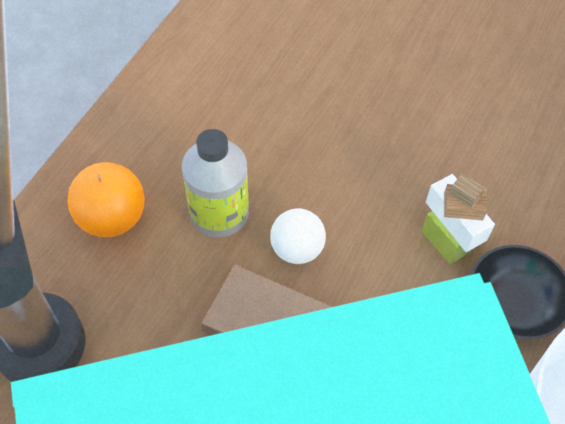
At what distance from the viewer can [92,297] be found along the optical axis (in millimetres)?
837

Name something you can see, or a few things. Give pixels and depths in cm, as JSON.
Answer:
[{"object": "bowl", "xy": [525, 289], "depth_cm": 84.4}, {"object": "ball", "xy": [297, 236], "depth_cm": 81.5}]

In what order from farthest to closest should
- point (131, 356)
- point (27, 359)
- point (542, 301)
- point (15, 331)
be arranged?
point (542, 301), point (27, 359), point (15, 331), point (131, 356)

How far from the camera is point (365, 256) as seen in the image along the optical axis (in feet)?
2.84

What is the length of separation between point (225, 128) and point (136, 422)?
0.62m

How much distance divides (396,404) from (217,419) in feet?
0.26

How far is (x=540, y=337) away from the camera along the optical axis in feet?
2.60

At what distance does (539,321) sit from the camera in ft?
2.71

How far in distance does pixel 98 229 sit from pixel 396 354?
51.7 centimetres

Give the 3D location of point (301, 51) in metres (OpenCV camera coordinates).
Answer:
(0.023, -0.197, 1.009)

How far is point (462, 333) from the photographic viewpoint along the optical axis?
1.242 ft

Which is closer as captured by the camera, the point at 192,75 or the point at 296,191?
the point at 296,191

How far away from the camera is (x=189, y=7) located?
1044 mm

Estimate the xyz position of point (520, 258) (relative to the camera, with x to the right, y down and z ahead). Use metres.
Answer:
(0.247, 0.049, 0.850)

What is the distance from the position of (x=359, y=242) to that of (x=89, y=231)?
0.926 ft

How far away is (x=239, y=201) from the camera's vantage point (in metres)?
0.83

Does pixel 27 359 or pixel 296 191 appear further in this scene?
pixel 296 191

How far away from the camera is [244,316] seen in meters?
0.80
